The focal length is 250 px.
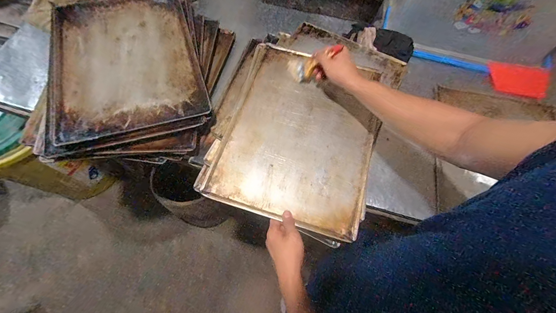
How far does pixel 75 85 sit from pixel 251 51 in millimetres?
455

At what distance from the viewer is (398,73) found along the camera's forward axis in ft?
2.206

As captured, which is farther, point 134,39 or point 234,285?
point 234,285

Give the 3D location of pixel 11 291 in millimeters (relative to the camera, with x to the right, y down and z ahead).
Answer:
(-1197, 606, 1133)

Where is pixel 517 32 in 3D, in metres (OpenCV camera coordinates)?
(0.655, -0.338, 0.689)

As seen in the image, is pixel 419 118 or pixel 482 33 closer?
pixel 419 118

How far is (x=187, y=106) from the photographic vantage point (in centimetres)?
59.2

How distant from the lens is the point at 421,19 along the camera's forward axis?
2.421ft

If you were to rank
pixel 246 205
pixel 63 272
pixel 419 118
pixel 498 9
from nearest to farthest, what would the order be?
pixel 419 118 < pixel 246 205 < pixel 498 9 < pixel 63 272

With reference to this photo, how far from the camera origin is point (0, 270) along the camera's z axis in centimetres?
116.9

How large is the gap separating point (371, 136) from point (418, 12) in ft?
1.434

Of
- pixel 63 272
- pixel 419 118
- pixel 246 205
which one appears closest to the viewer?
pixel 419 118

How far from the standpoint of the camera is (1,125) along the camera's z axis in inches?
36.44

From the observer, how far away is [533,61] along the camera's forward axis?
2.434ft

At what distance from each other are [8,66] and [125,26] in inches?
13.38

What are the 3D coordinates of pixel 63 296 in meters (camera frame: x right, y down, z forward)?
(-0.999, 0.653, 1.174)

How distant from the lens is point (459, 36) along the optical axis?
29.12 inches

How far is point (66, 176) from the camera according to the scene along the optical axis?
1.178 metres

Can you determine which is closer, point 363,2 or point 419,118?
point 419,118

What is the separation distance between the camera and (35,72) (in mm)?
676

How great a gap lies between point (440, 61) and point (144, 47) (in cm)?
84.4

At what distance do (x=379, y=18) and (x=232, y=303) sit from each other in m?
1.382

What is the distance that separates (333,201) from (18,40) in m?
0.979
